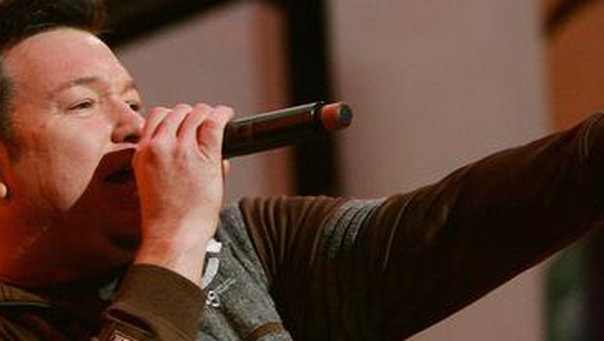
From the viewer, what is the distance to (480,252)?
9.90 ft

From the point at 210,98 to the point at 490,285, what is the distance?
4.13m

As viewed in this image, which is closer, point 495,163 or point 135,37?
point 495,163

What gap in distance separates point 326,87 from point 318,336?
4453mm

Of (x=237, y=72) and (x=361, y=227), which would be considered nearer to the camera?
(x=361, y=227)

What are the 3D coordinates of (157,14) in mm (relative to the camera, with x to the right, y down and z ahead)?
(-300, -324, 6965)

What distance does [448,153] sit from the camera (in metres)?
7.89

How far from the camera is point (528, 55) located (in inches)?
317

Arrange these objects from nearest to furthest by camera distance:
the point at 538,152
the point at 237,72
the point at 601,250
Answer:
1. the point at 538,152
2. the point at 601,250
3. the point at 237,72

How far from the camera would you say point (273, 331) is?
3.04 metres

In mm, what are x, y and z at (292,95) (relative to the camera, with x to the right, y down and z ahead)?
(-22, -163, 7321)

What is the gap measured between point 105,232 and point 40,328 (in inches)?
5.9

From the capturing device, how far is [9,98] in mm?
3319

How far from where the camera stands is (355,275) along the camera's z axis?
3.15 m

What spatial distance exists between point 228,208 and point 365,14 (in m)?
4.87

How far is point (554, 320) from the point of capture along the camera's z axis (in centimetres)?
663

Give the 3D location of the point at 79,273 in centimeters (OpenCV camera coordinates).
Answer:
(-21, 10, 317)

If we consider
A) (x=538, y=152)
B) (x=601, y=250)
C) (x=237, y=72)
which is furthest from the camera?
(x=237, y=72)

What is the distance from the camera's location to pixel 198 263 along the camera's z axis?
9.40 ft

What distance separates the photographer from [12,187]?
3273 mm

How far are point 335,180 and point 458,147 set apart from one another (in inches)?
16.2

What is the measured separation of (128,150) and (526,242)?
0.42 m

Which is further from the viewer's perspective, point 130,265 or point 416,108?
point 416,108
